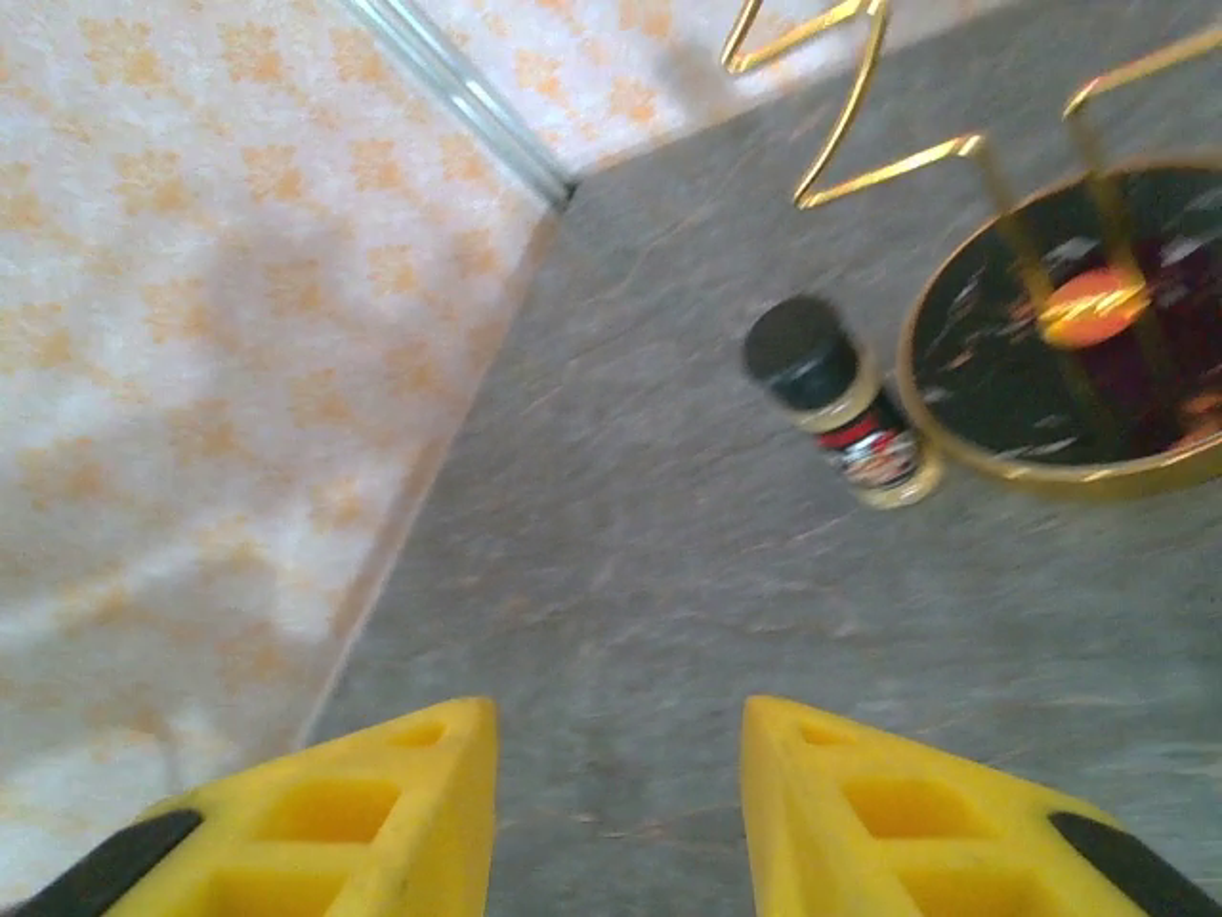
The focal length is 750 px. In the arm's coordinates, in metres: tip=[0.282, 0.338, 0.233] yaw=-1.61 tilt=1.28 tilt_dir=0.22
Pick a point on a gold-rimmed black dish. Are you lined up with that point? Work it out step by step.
Gold-rimmed black dish: pixel (1070, 325)
Going straight down, the gripper lands: below the picture
Gap right in the picture ≈ 0.077 m
Gap up in the picture ≈ 0.199 m
Picture right, in the arm's axes = (cos(yaw), sin(yaw)) = (cos(-1.61), sin(-1.61)) = (-0.039, -0.999)
Picture up, in the arm's axes = (-sin(yaw), cos(yaw)) = (0.999, -0.039)
Move = gap right × picture right + gap up × picture up = 0.077 × (-0.039, -0.999) + 0.199 × (0.999, -0.039) = (0.196, -0.085) m
New position = tip + move = (0.282, 0.338) + (0.196, -0.085) = (0.478, 0.253) m
Distance to move = √(0.196² + (-0.085)²) = 0.214 m
Lined up (within 0.02 m)? 0.214 ≥ 0.02, so no
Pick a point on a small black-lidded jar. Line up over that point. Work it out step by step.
Small black-lidded jar: pixel (850, 405)
Going straight down, the gripper lands: below the picture
Gap right in the picture ≈ -0.002 m
Gap up in the picture ≈ 0.167 m
Picture right, in the arm's axes = (cos(yaw), sin(yaw)) = (cos(-1.61), sin(-1.61)) = (-0.039, -0.999)
Picture up, in the arm's axes = (-sin(yaw), cos(yaw)) = (0.999, -0.039)
Move = gap right × picture right + gap up × picture up = -0.002 × (-0.039, -0.999) + 0.167 × (0.999, -0.039) = (0.167, -0.005) m
New position = tip + move = (0.282, 0.338) + (0.167, -0.005) = (0.449, 0.333) m
Distance to move = √(0.167² + (-0.005)²) = 0.167 m
Lined up before the move (within 0.02 m)? 0.167 ≥ 0.02, so no
